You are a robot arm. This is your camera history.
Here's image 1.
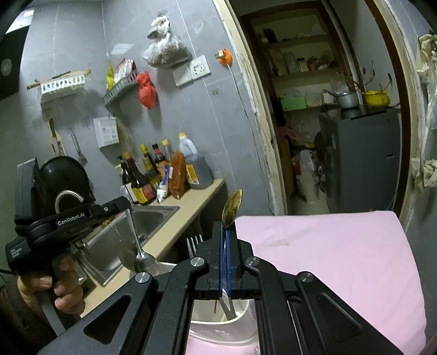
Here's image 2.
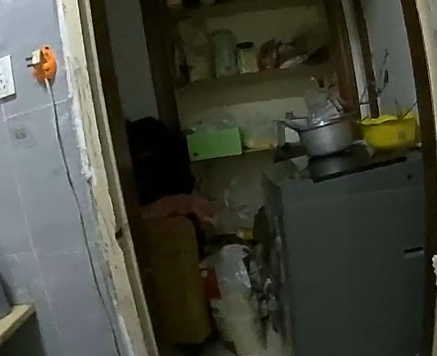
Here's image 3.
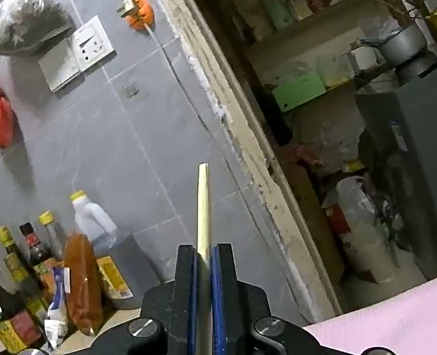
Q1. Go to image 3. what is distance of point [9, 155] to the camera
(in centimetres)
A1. 76

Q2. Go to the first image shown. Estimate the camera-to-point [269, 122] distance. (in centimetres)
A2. 65

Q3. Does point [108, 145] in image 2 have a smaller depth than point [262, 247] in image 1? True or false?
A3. false

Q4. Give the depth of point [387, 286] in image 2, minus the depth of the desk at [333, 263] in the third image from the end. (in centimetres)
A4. 89

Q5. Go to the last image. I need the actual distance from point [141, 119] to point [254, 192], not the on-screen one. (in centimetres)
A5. 25

